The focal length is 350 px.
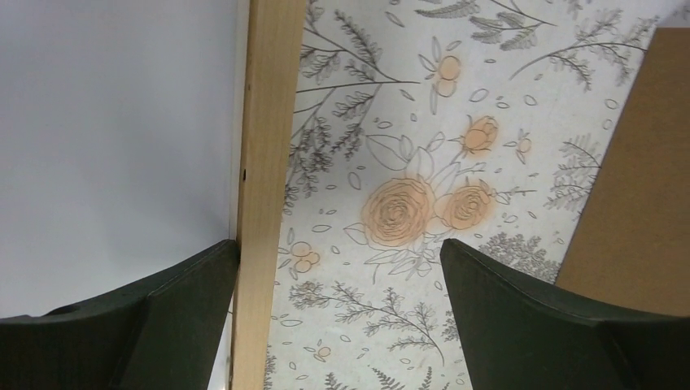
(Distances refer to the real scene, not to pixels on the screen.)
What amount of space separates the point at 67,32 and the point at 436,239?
177 mm

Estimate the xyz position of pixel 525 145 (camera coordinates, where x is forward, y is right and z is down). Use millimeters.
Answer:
(182, 94, -28)

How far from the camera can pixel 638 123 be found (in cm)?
18.5

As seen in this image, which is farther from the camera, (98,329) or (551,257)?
(551,257)

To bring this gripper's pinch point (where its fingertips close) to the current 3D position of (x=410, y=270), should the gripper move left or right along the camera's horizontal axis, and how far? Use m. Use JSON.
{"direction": "right", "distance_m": 0.038}

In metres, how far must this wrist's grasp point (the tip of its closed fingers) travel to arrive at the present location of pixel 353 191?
0.027

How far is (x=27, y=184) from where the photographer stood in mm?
124

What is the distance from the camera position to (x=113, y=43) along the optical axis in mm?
115

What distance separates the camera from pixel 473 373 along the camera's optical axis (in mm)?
115

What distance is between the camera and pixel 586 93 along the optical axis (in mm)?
181

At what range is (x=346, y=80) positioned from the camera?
0.468 ft

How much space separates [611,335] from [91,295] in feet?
0.587

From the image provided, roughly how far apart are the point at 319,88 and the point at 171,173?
6.7 centimetres

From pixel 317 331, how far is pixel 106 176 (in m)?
0.127

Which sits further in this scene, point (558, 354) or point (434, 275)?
point (434, 275)

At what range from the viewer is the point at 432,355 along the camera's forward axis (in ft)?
0.758

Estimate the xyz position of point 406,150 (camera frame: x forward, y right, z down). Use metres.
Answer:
(0.164, 0.028, -0.022)

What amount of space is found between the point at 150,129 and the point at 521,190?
18.4cm

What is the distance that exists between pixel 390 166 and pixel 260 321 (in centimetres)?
9.7

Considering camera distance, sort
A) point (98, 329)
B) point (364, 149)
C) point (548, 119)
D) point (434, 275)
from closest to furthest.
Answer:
point (98, 329) → point (364, 149) → point (548, 119) → point (434, 275)

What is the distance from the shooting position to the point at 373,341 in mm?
209

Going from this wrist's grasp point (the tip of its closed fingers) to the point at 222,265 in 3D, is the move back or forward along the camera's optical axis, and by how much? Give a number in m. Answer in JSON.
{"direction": "back", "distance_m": 0.021}

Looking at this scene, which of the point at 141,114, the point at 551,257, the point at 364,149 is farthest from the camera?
the point at 551,257

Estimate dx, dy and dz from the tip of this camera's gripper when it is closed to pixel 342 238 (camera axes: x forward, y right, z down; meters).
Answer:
(0.024, 0.000, 0.001)

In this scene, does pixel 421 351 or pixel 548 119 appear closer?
pixel 548 119

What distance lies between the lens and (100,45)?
4.50 inches

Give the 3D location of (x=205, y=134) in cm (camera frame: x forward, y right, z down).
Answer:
(13.5, -5.5, -2.5)
